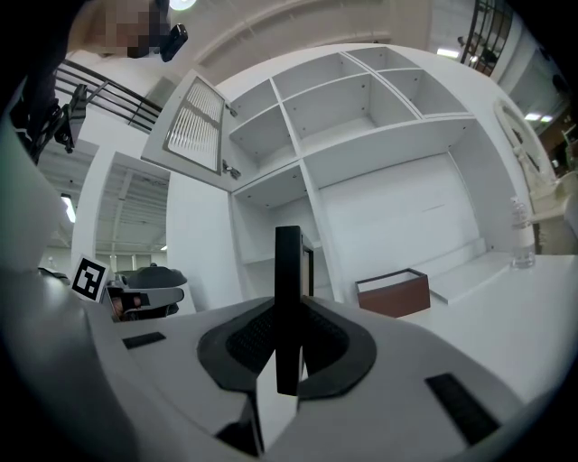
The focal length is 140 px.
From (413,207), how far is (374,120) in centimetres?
46.0

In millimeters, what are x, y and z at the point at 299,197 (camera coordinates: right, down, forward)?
(40, -147, 601)

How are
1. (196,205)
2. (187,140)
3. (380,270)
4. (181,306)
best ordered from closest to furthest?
(187,140)
(380,270)
(181,306)
(196,205)

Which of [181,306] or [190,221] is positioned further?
[190,221]

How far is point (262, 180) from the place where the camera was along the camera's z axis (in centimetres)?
42.0

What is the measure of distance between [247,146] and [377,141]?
598 millimetres

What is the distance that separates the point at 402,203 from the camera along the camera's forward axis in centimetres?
45.7

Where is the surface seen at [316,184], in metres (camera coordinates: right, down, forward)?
(0.108, -0.188, 0.543)

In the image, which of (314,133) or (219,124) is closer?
(219,124)

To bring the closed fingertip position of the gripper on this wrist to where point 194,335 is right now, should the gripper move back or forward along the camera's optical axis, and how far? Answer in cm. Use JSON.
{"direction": "back", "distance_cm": 6.4}

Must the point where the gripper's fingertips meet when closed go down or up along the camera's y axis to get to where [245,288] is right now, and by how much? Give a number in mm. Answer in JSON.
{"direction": "down", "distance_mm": 131}

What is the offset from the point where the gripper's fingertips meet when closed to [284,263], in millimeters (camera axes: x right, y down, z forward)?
(3, -31, -16)

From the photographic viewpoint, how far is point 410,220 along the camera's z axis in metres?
0.439

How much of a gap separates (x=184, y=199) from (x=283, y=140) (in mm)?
1083

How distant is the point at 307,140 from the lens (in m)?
0.645

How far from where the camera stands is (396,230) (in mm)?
459

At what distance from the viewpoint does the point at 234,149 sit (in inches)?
21.73

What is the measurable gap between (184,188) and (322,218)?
4.678ft

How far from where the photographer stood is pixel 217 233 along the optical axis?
841 mm

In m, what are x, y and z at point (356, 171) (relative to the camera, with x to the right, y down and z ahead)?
(0.266, -0.235, 0.496)

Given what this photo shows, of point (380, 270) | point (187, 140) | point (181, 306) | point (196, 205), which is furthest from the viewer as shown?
point (196, 205)

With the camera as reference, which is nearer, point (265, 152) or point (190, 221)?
point (265, 152)

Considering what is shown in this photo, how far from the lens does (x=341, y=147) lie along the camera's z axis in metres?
0.351

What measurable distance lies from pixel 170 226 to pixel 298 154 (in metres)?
1.571

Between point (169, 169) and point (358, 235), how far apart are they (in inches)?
26.05

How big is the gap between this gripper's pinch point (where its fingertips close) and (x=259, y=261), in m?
0.299

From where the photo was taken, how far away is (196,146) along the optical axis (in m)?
0.357
